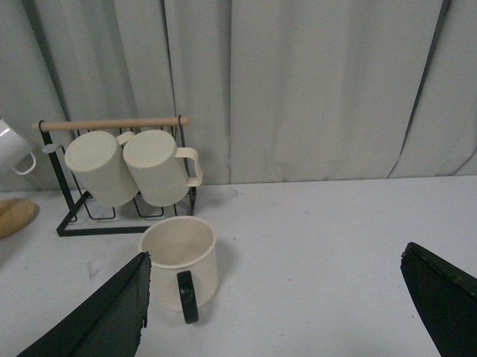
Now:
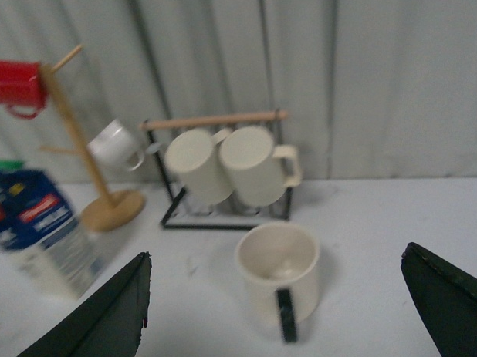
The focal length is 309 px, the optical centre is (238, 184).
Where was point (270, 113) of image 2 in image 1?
[173, 119]
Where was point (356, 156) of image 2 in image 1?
[252, 161]
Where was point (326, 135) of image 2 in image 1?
[225, 142]
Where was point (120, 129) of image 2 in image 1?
[8, 129]
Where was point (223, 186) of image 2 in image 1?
[127, 188]
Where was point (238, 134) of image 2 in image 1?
[141, 136]
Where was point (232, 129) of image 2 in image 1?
[136, 132]
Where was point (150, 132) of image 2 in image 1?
[45, 133]
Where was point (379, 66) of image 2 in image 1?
[266, 83]
